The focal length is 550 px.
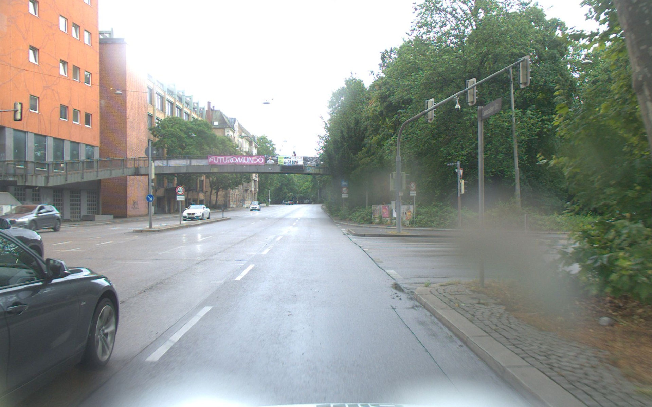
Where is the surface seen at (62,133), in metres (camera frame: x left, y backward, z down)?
(24.74, -50.41, -5.85)

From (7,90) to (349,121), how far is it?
29.9 metres

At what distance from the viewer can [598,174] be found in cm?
893

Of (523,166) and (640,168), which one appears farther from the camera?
(523,166)

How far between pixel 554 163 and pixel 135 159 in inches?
2120

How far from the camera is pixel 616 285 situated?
6.74 metres

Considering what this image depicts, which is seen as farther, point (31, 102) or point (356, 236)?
point (31, 102)

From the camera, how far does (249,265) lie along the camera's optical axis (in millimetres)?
13733

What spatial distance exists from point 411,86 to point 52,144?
32109 mm

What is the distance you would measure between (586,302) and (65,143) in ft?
171

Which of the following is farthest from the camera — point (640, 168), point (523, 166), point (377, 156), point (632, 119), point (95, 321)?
point (377, 156)

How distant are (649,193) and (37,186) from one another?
4290cm

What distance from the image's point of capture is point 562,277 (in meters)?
8.09

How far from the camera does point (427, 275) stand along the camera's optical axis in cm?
1230

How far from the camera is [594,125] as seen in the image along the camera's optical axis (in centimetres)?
903

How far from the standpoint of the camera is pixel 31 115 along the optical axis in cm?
4601

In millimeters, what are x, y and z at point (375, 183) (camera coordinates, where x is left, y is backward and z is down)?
(-3800, -47563, -1348)

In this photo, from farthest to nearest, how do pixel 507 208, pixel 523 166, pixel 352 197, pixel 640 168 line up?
pixel 352 197 → pixel 523 166 → pixel 507 208 → pixel 640 168

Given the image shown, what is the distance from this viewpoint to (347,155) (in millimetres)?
48013

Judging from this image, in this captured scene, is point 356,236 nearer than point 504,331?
No

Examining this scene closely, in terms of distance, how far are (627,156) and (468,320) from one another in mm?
5034

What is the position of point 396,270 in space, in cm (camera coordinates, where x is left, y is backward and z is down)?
(-155, -1300, 160)

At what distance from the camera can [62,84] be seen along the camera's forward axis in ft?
166
